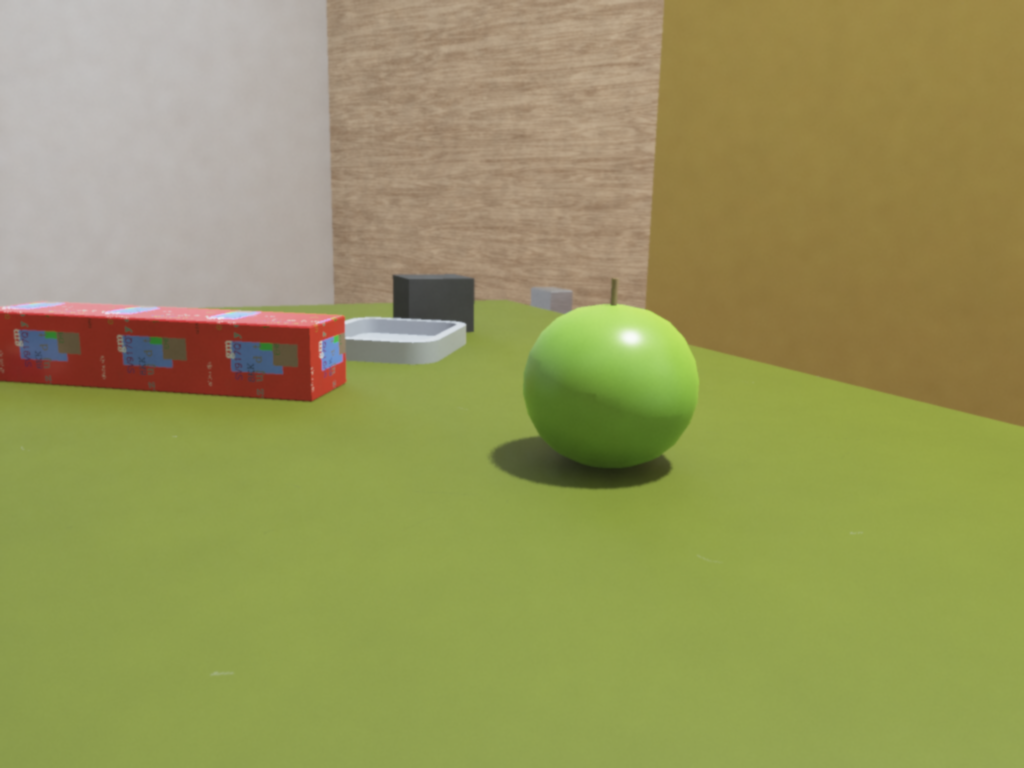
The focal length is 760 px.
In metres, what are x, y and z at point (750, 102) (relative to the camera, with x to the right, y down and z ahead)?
(0.244, -0.288, 0.774)

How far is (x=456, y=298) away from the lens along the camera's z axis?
0.60 m

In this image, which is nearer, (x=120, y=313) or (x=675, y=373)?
(x=675, y=373)

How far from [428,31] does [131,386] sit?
3142mm

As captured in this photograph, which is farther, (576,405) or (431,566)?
(576,405)

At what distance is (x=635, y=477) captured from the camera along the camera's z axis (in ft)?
0.90

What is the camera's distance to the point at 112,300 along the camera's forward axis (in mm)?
2741

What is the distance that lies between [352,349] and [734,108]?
1.747 feet

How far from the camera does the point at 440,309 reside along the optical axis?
59.7 centimetres

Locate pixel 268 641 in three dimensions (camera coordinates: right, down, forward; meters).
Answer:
(-0.053, 0.056, 0.164)

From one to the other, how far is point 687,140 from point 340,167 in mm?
2940

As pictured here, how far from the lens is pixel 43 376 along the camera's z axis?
0.40m

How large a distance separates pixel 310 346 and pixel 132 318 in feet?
0.31

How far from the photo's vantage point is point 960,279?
0.59 metres

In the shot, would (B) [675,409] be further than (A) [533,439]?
No

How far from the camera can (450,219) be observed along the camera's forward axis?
10.706ft

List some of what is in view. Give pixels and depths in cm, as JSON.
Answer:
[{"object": "tray", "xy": [402, 348], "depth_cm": 47.2}, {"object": "box", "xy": [173, 349], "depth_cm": 37.9}]

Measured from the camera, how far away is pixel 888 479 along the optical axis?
0.917 feet
